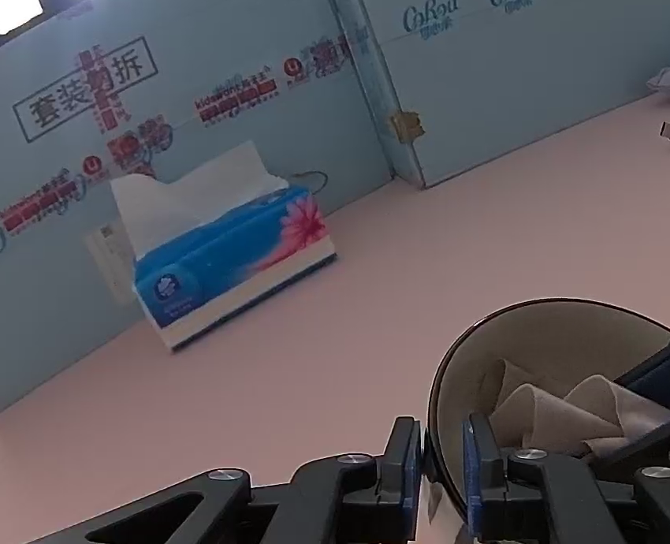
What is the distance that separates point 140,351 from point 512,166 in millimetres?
371

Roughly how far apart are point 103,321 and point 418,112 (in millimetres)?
349

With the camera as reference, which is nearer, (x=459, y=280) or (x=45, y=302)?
(x=459, y=280)

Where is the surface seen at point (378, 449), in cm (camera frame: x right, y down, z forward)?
(2.0, 8.6, 27.8)

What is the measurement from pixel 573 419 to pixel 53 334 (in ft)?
1.602

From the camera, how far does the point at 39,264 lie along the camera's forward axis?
49.1cm

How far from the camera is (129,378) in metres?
0.452

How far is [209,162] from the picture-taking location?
1.738 feet

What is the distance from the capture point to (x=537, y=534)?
99mm

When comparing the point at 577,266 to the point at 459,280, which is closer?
the point at 577,266

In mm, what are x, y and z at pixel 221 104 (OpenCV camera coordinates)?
(-107, -152, 521)

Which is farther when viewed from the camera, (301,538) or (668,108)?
(668,108)

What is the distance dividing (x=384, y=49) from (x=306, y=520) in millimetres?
470

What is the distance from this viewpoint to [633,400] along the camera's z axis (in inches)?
6.01

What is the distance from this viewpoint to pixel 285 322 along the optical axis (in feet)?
1.405

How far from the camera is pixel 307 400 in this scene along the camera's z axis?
1.098ft

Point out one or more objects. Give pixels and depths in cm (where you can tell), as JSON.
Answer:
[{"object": "blue board", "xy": [54, 144], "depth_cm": 47.3}, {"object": "pink table", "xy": [527, 176], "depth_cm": 49.1}, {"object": "crumpled tissue", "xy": [551, 408]}, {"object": "tissue box", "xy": [236, 270], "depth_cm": 45.3}]

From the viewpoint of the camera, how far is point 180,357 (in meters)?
0.446
